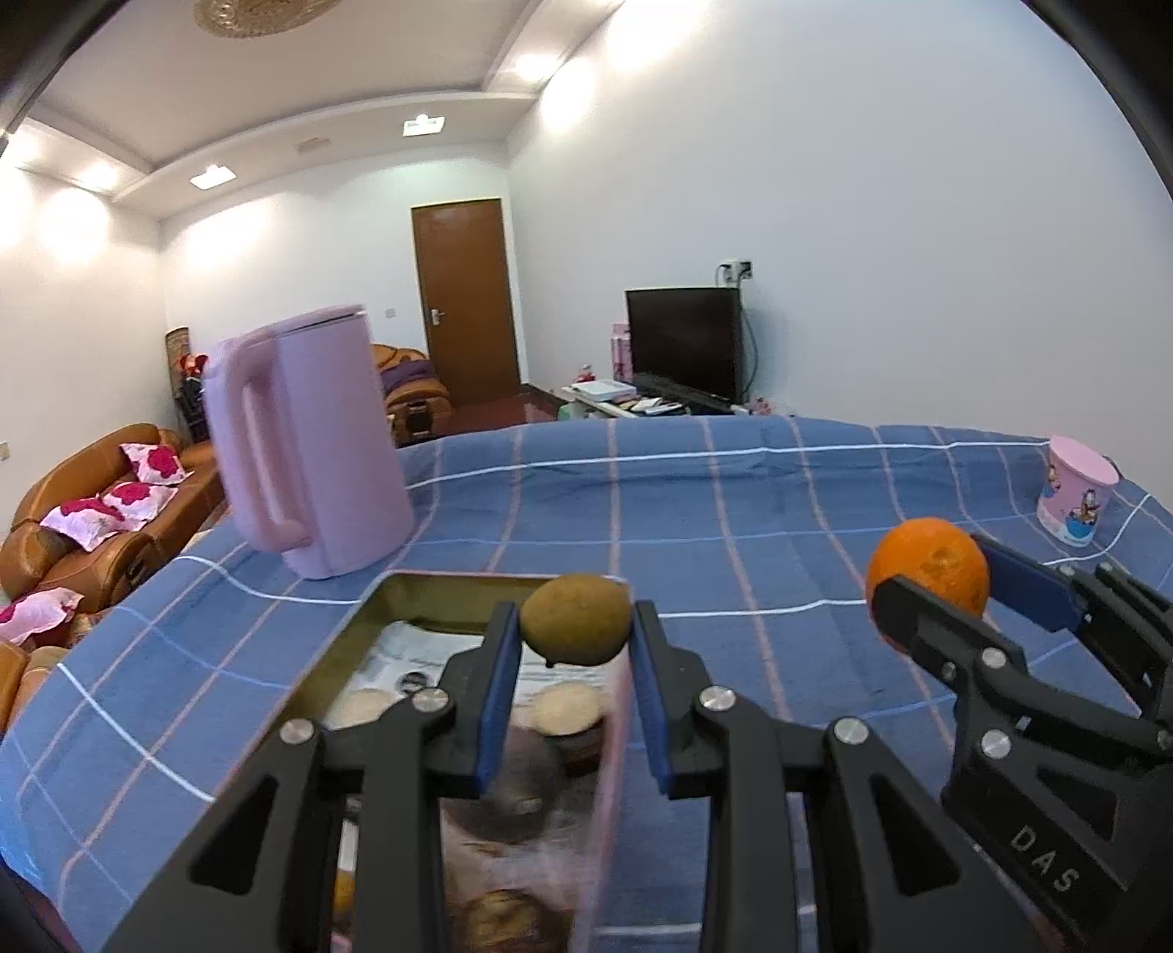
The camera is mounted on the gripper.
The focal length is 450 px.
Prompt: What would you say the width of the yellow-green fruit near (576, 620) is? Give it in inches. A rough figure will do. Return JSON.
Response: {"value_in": 1}

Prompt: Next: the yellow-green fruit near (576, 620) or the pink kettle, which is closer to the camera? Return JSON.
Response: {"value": "yellow-green fruit"}

